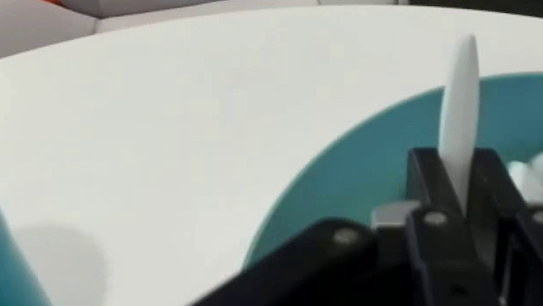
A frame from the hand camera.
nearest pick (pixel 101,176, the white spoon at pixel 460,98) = white spoon at pixel 460,98
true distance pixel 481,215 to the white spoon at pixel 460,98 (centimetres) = 3.4
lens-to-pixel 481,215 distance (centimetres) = 15.0
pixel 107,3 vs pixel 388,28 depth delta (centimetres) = 71.2
